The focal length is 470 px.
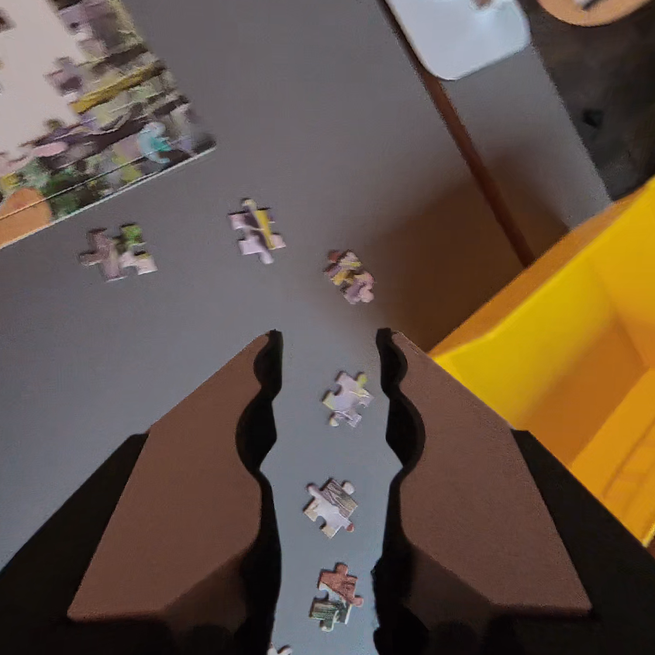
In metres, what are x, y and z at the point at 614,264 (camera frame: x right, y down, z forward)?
(0.307, -0.064, 0.507)

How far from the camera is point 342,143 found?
0.422 metres

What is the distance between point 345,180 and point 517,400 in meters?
0.260

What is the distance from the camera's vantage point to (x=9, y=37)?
331 millimetres

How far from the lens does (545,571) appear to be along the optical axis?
0.064m

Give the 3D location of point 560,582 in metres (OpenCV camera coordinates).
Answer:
(0.033, 0.036, 0.062)

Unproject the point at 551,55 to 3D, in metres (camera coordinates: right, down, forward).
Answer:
(0.784, -0.932, 1.740)

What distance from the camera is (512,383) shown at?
447 mm

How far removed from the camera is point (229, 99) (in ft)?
1.269

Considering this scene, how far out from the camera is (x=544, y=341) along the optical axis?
0.475m

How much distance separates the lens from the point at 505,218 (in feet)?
1.626

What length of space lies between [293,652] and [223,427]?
1.018ft

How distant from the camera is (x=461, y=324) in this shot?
43.0 cm

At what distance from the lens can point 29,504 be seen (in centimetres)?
27.6
